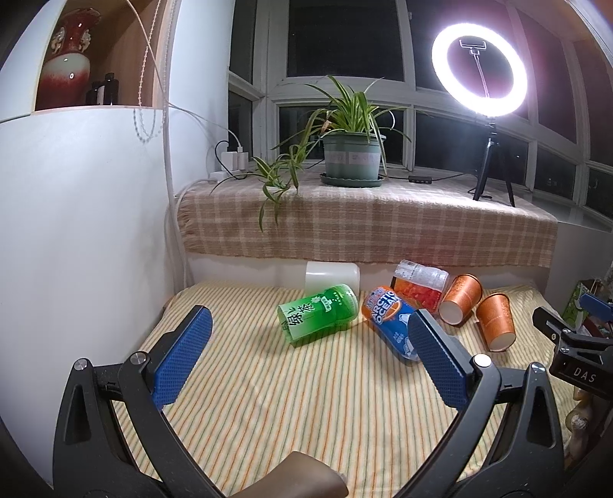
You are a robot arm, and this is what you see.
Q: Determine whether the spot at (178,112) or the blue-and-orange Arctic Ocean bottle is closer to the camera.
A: the blue-and-orange Arctic Ocean bottle
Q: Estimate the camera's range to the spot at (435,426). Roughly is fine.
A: 18 cm
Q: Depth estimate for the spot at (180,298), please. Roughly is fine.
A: 44 cm
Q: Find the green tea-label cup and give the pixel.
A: (318,313)
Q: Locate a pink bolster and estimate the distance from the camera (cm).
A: I can't tell, because I don't see any pink bolster.
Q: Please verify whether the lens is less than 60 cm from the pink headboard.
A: I don't see the pink headboard anywhere in the frame.
